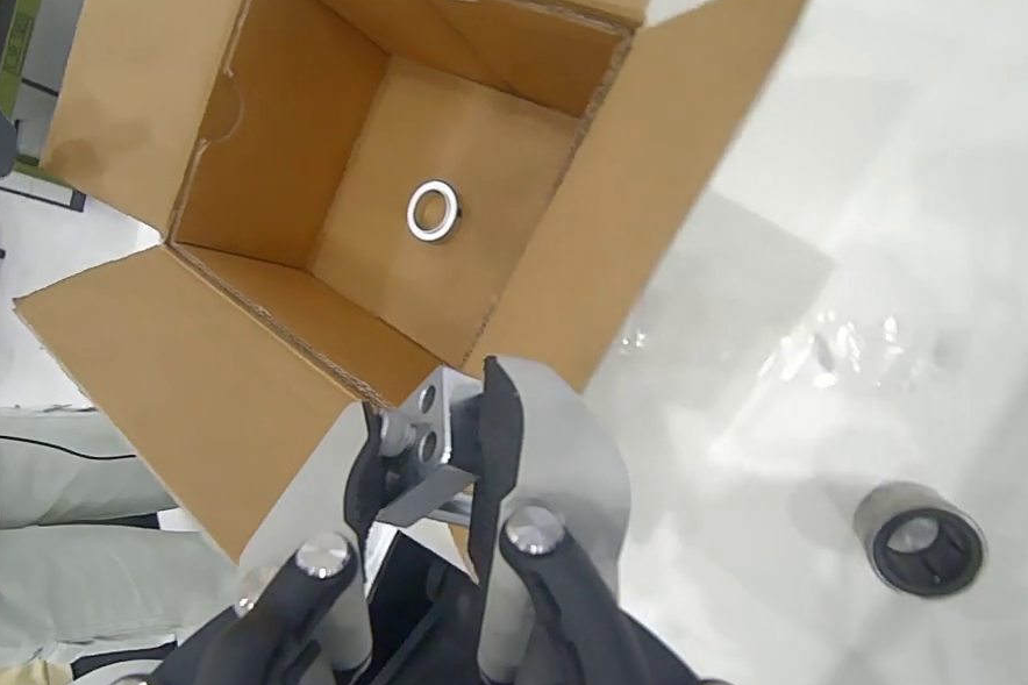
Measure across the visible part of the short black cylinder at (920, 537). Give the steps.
Actual size: about 5.2 cm
Endpoints: (885, 582), (948, 502)
Size in pixels = sqrt((948 - 885)^2 + (582 - 502)^2) = 102 px
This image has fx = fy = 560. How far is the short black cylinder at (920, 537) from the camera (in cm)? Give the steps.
Depth = focal length * actual size / size in pixels = 560 * 5.2 / 102 = 28.5 cm
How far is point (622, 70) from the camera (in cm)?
24.5
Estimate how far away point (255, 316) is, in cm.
40.2
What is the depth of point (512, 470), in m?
0.10
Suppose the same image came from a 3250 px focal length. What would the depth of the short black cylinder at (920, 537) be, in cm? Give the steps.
Depth = focal length * actual size / size in pixels = 3250 * 5.2 / 102 = 165.7 cm
